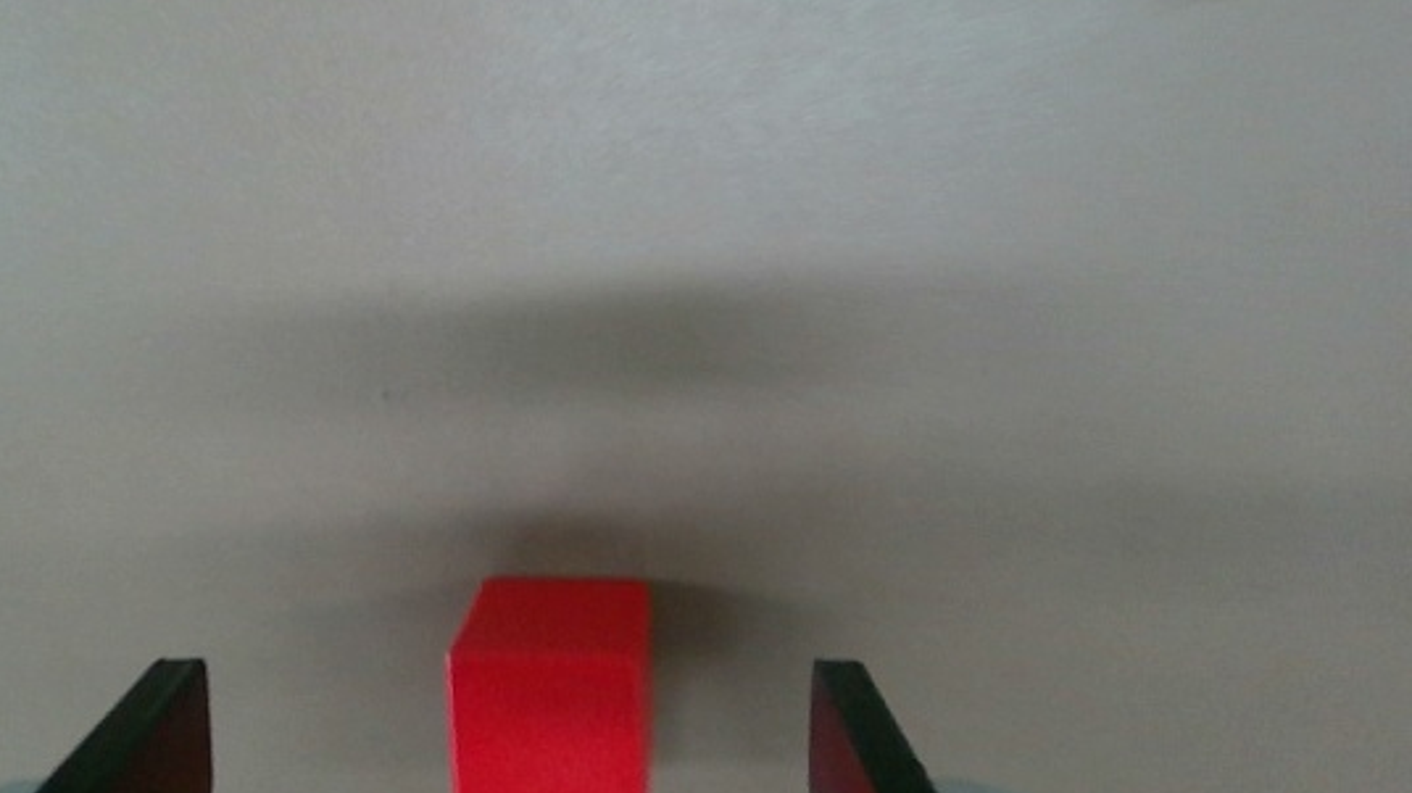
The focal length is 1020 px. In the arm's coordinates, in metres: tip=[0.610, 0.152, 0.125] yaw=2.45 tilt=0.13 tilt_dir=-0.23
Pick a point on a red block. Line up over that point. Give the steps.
Red block: at (549, 744)
Going straight down, the gripper lands at: (593, 455)
Offset right in the image ≈ -0.006 m
Offset up in the image ≈ -0.056 m
Image right, in the arm's axes = (cos(yaw), sin(yaw)) = (cos(2.45), sin(2.45)) = (-0.770, 0.638)
Image up, in the arm's axes = (-sin(yaw), cos(yaw)) = (-0.638, -0.770)
Move = offset right × image right + offset up × image up = -0.006 × (-0.770, 0.638) + (-0.056) × (-0.638, -0.770) = (0.040, 0.039) m
Target = tip + move = (0.610, 0.152) + (0.040, 0.039) = (0.650, 0.191) m
Length of the move = √(0.040² + 0.039²) = 0.056 m
Already lined up (within 0.02 m)? 0.056 ≥ 0.02, so no
